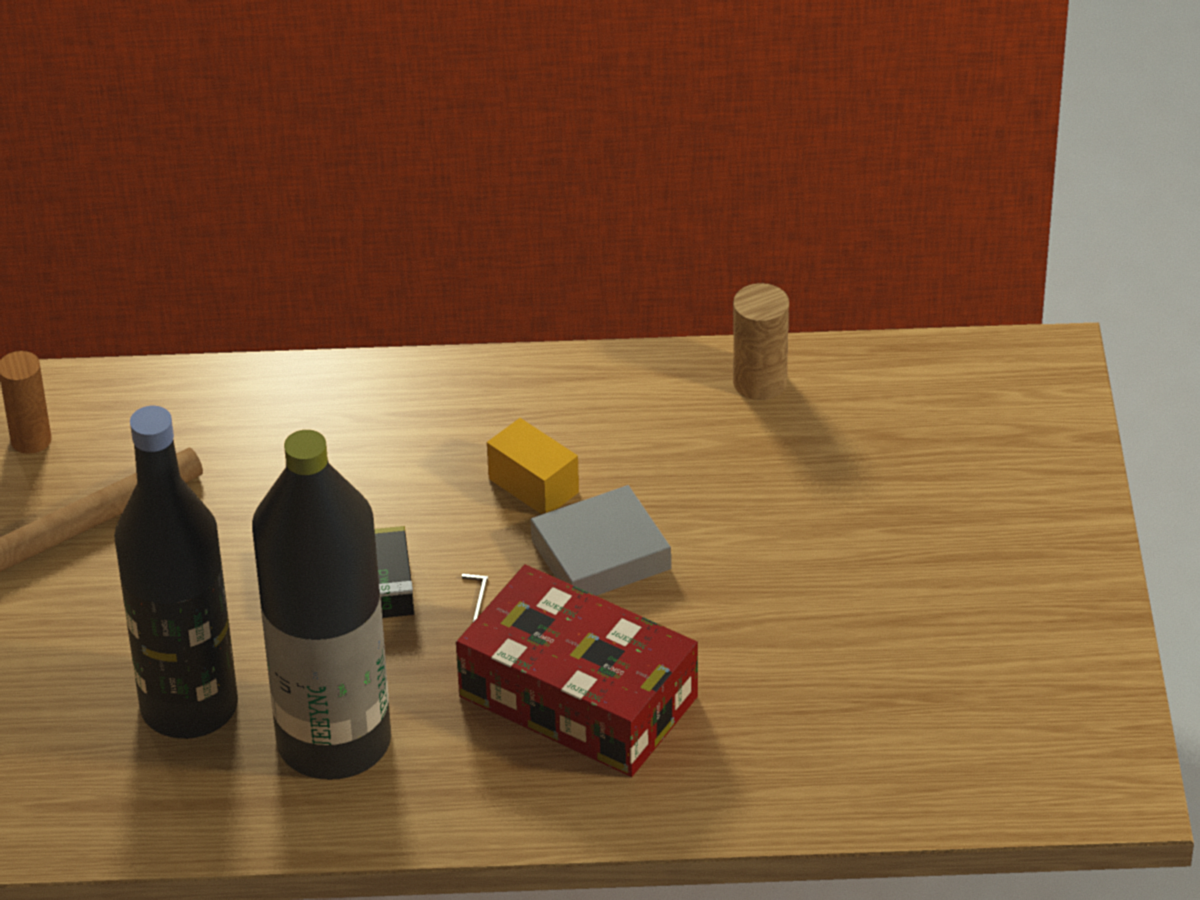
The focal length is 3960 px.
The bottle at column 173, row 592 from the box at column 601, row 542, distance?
0.38 m.
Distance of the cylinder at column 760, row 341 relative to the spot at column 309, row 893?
0.61 m.
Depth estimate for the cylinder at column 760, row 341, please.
3.22 m.
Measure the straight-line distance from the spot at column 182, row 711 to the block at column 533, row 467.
0.36 m.
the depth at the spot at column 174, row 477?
2.86 m.
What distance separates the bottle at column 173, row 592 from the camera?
2.90 m.
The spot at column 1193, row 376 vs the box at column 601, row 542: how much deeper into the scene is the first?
1.36 m.
